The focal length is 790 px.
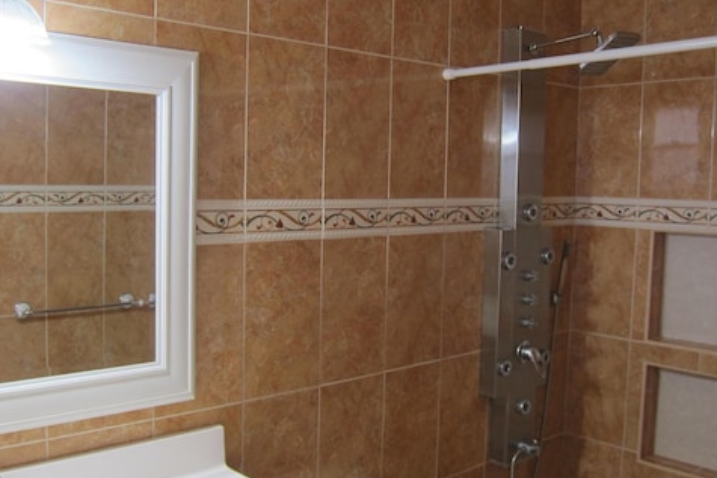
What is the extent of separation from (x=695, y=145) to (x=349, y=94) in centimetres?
125

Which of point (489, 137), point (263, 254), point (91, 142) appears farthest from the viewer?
point (489, 137)

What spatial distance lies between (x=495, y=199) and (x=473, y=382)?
594 millimetres

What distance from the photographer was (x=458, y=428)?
2.51 meters

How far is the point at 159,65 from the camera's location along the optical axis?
1662mm

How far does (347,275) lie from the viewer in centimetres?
213

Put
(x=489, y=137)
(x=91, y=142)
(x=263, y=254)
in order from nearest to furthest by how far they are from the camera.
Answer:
(x=91, y=142)
(x=263, y=254)
(x=489, y=137)

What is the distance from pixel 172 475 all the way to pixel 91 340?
1.21ft

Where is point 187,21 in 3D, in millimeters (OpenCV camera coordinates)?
(-377, -481, 1730)

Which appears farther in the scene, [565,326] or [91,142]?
[565,326]

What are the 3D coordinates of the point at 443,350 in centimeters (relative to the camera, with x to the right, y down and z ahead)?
(26, 34, 243)

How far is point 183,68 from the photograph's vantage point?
170 centimetres

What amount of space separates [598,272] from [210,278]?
160 centimetres

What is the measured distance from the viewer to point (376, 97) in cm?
216

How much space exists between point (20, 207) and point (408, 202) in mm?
1107

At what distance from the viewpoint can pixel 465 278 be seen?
2.49 metres

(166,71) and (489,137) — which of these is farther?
(489,137)

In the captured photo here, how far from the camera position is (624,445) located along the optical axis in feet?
9.25

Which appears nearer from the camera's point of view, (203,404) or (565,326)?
(203,404)

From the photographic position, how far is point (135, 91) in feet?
5.40

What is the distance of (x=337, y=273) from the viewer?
210 cm

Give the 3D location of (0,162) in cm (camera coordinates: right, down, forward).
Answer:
(-69, -15, 149)

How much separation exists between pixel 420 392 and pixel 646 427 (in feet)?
3.09
